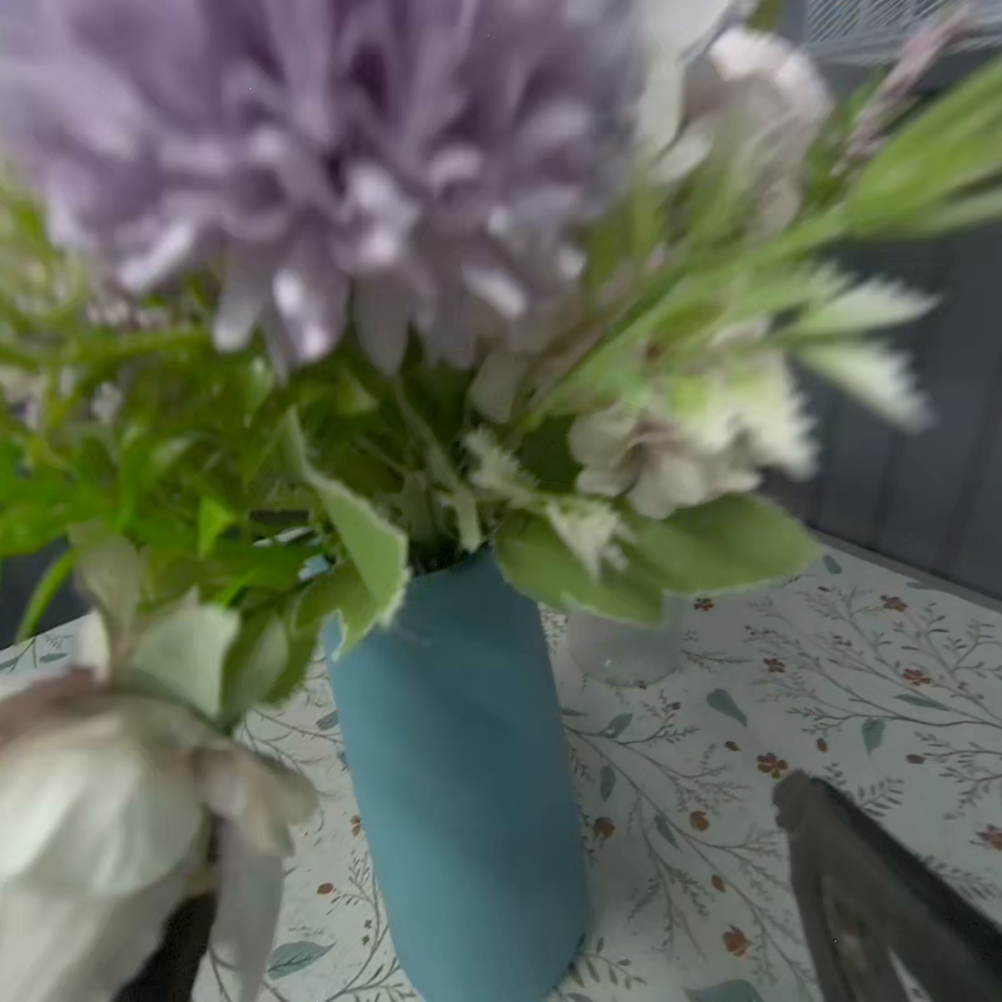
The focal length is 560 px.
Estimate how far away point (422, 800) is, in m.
0.200
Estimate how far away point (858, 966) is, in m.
0.079
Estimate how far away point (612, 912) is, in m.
0.283
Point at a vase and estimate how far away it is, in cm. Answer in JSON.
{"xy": [443, 683], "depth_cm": 17.9}
